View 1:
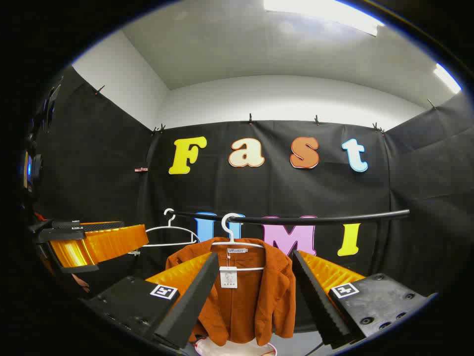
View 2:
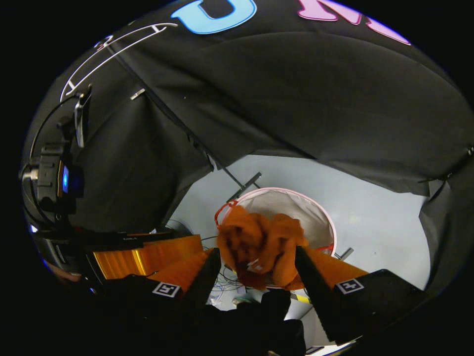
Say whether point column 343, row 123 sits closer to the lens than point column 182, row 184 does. yes
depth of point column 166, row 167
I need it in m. 1.039 meters
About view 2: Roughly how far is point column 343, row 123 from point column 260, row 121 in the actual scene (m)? 0.390 meters
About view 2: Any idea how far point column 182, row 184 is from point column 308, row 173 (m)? 0.943 meters
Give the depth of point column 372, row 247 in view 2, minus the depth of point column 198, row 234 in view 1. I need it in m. -0.362 meters
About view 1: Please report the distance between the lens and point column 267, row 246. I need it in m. 0.394 meters
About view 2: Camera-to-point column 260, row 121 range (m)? 0.729 meters
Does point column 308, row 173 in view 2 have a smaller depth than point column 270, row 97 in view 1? yes
